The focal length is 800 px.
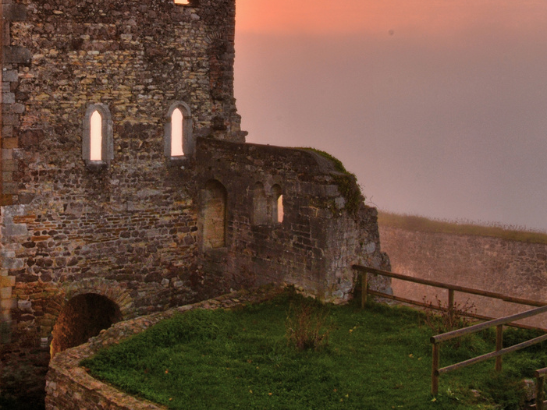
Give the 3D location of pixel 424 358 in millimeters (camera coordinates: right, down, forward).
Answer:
(2298, 2333, 12368)

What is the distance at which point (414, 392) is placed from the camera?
1087 centimetres

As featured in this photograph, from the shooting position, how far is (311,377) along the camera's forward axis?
1159 cm

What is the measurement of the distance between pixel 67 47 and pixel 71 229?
12.0ft

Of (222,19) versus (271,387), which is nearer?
(271,387)

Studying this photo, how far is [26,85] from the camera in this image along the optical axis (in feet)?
51.5

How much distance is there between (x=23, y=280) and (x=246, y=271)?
4.42 metres

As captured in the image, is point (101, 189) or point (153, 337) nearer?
point (153, 337)

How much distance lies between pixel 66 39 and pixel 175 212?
436 centimetres

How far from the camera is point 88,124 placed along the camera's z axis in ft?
53.8

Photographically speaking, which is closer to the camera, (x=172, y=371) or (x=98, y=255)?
(x=172, y=371)

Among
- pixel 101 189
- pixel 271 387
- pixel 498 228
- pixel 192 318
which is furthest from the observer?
pixel 498 228

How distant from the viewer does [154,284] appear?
17577 millimetres

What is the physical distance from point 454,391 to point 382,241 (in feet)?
74.9

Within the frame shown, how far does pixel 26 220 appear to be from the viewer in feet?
52.5

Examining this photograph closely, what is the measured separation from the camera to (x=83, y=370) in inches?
486

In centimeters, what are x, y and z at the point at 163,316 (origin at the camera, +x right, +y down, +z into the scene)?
(-190, 193, 1423)

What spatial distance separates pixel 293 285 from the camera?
1586cm

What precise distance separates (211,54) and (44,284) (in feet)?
20.0

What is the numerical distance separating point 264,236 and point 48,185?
440cm

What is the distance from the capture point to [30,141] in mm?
15862

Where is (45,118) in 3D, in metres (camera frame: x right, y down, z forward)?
(-4.49, -1.72, 15.96)

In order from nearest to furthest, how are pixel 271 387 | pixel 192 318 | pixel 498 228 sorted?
pixel 271 387 < pixel 192 318 < pixel 498 228
